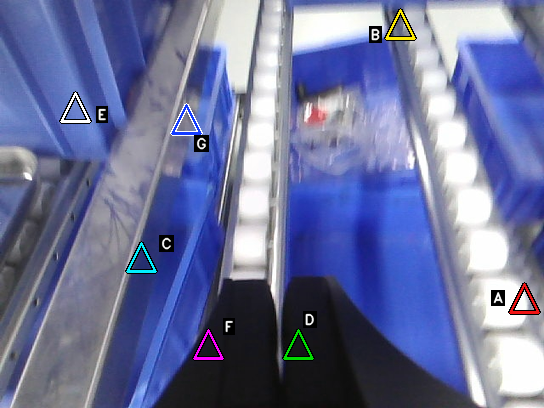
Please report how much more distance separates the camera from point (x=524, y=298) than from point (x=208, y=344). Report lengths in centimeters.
15.4 cm

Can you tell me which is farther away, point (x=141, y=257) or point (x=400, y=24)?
Point (x=400, y=24)

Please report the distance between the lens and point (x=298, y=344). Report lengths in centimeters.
8.7 cm

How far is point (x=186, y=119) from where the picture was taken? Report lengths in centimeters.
33.4 cm

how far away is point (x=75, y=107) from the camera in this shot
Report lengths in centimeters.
30.8 cm

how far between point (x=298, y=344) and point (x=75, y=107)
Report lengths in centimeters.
28.1 cm

